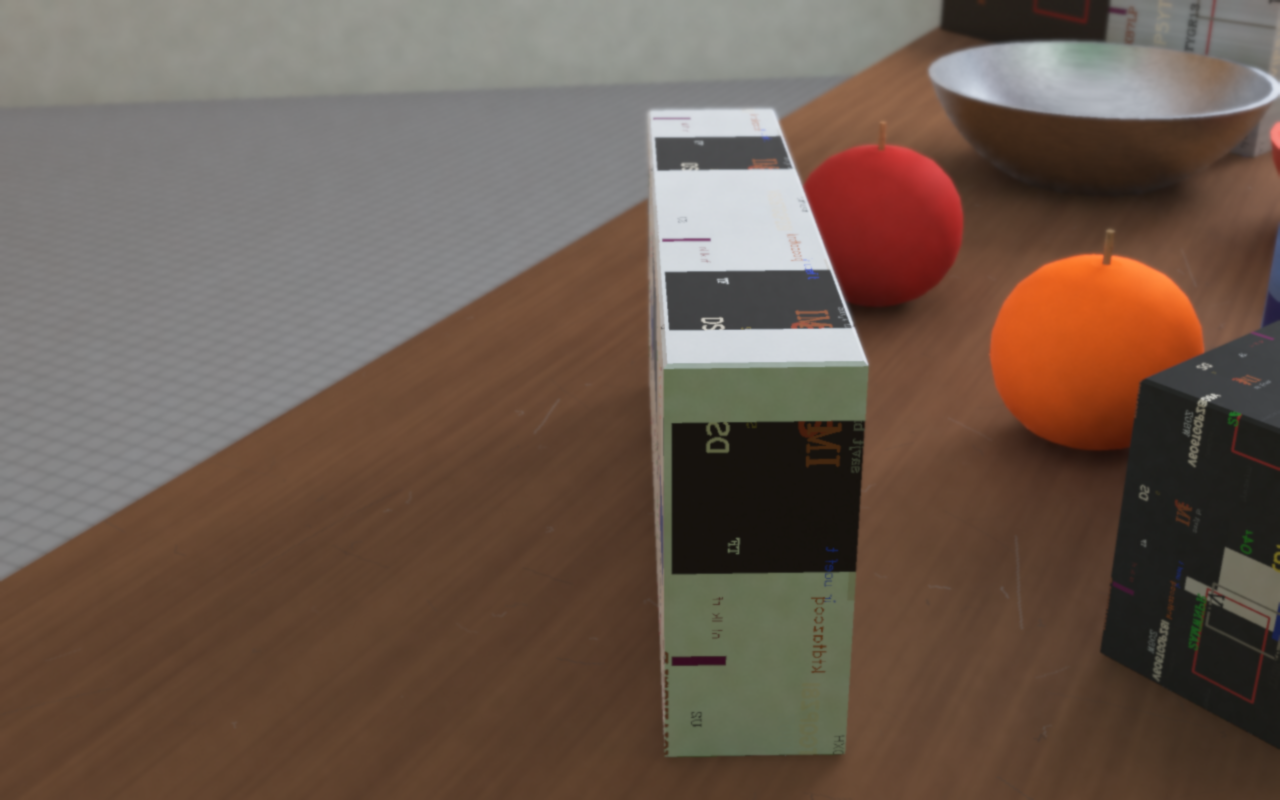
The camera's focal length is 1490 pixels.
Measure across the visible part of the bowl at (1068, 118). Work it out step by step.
Physical size ≈ 13.4 cm
Edge pixels: (949, 118), (1261, 118)
Size in pixels = 1261 − 949 = 312 px
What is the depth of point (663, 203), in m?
0.37
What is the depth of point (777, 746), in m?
0.32
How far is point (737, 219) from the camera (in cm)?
36.2
